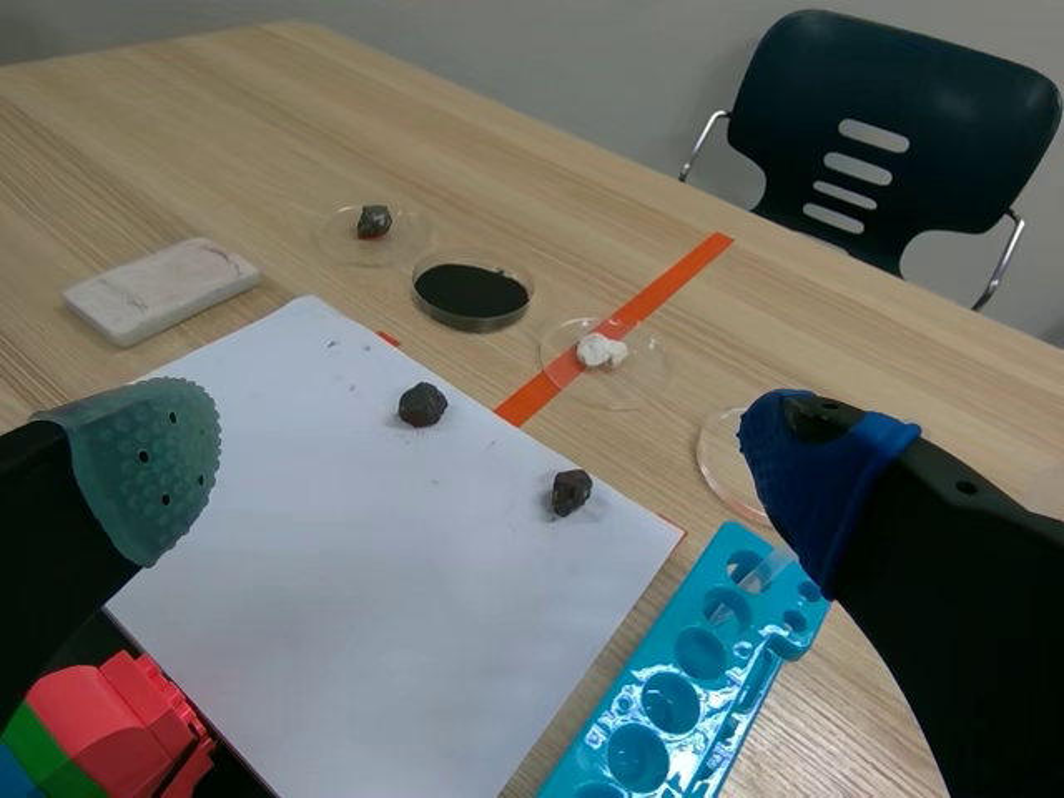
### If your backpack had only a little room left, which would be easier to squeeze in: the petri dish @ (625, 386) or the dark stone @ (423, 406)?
the dark stone

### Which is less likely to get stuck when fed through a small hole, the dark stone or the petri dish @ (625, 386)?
the dark stone

